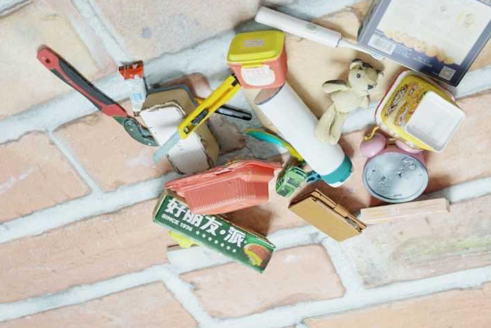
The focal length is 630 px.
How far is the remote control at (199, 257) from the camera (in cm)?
137.1
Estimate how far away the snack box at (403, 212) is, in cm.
118.7
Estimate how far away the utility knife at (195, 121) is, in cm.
108.5
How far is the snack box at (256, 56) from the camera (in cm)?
104.0
